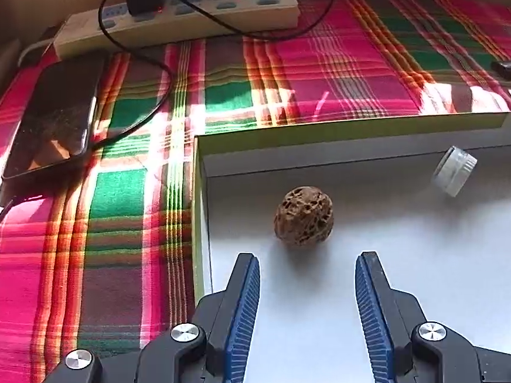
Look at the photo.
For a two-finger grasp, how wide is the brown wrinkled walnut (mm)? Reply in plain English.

Looks like 29 mm.

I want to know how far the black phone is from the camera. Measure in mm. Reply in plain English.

About 206 mm from the camera.

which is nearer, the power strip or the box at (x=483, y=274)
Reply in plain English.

The box is closer.

